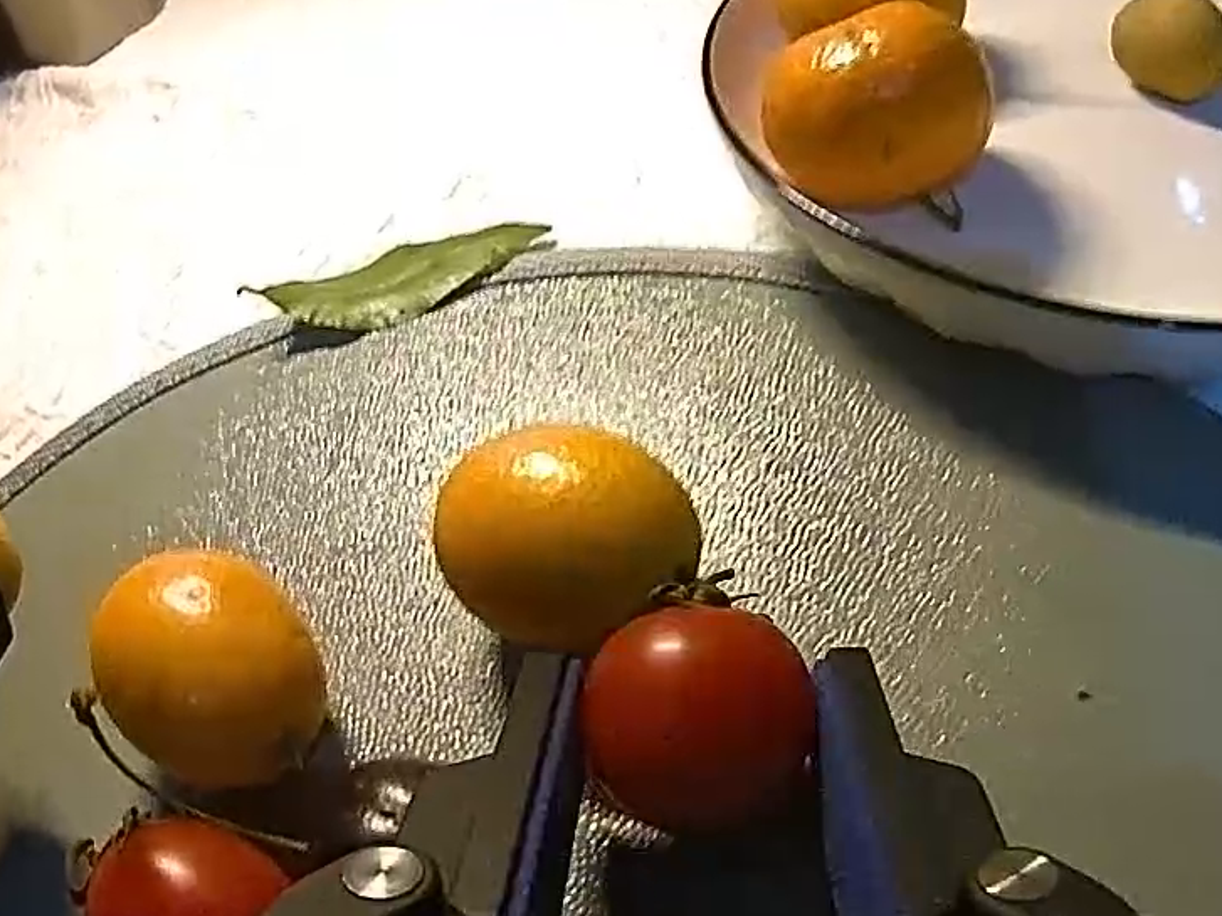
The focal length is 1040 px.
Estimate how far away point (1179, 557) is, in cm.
14.2
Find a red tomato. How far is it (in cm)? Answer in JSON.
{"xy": [703, 706], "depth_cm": 10.8}
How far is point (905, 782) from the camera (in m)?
0.091
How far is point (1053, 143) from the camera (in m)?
0.207
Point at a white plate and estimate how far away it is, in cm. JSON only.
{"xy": [1132, 229], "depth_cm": 18.7}
